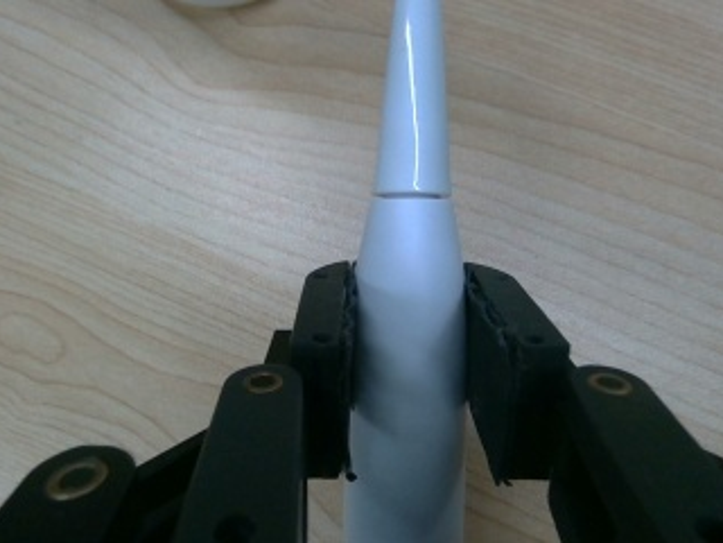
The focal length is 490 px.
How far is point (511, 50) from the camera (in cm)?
15.0
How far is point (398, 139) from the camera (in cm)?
8.8
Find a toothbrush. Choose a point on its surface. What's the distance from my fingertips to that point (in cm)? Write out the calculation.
Where the fingertips would meet: at (401, 299), depth ≈ 11.2 cm
Toothbrush: at (405, 492), depth ≈ 9.1 cm
Forward = object depth - fingertip depth = 9.1 - 11.2 = -2.1 cm
Right of the fingertips ≈ -0.1 cm
Down from the fingertips ≈ 3.4 cm
Straight-line distance = √(forward² + right² + down²) = √((-2.1)² + (-0.1)² + 3.4²) = 4.0 cm
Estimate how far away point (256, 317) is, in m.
0.144
